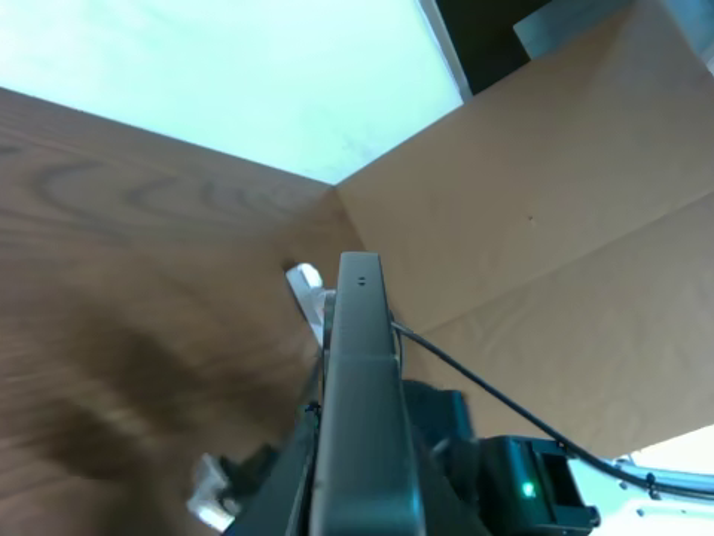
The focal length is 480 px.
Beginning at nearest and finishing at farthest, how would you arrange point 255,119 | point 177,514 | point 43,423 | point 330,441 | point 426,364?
1. point 330,441
2. point 43,423
3. point 177,514
4. point 255,119
5. point 426,364

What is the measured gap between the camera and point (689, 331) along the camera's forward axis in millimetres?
916

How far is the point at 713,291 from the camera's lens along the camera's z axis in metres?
0.900

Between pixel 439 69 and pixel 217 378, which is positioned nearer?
pixel 217 378

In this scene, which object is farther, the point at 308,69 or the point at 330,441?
the point at 308,69

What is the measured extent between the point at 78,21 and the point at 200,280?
275 millimetres

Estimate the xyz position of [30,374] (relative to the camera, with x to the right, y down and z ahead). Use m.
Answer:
(-0.230, 0.075, 0.343)

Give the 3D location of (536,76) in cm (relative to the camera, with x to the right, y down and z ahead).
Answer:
(38.0, -40.5, 101.0)

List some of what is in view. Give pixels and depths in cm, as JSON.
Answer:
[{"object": "brown cardboard wall", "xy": [589, 224], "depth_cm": 98.0}]

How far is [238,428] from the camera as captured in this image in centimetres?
50.0

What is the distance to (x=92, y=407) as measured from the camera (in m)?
0.372

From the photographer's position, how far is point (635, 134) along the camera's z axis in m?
0.944

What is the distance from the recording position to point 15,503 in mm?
298

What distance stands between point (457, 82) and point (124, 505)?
89.6 cm

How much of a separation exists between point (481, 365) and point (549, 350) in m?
0.149

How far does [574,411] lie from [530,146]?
1.859 feet

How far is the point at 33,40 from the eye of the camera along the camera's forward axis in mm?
418

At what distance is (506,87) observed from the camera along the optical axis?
103.4cm
